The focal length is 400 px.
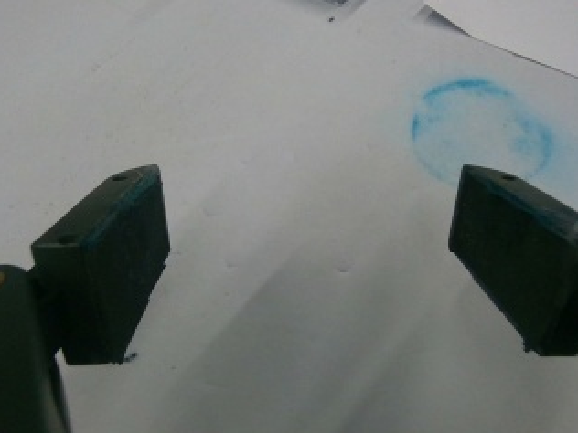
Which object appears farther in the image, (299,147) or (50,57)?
(50,57)

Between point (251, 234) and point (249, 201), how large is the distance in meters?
0.013

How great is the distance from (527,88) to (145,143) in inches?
5.72

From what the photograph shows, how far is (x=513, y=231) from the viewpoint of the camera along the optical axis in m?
0.081

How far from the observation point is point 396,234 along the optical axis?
12.5cm

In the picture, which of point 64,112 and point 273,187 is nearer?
point 273,187

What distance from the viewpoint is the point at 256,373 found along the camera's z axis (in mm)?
112

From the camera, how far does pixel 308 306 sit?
118mm

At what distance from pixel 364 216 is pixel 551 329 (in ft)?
0.209

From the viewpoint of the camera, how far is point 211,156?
0.149 meters

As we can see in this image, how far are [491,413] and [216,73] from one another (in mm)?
155

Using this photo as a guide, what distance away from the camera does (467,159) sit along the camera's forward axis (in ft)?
0.436

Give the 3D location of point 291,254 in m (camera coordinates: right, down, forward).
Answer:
(0.001, 0.012, 0.127)

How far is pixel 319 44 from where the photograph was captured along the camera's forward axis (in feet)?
0.552

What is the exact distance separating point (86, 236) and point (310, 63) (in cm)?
12.4

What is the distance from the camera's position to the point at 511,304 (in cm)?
8.3

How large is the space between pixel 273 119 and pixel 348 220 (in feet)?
0.171

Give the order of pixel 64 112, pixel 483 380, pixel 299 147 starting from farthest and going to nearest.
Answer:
pixel 64 112
pixel 299 147
pixel 483 380

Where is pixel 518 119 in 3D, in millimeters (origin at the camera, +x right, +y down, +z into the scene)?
(80, -34, 137)

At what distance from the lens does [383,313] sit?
0.375 feet

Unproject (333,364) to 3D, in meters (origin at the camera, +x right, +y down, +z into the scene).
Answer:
(0.012, 0.041, 0.110)

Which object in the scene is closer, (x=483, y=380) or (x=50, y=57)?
(x=483, y=380)

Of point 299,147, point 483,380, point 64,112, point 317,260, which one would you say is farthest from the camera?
point 64,112
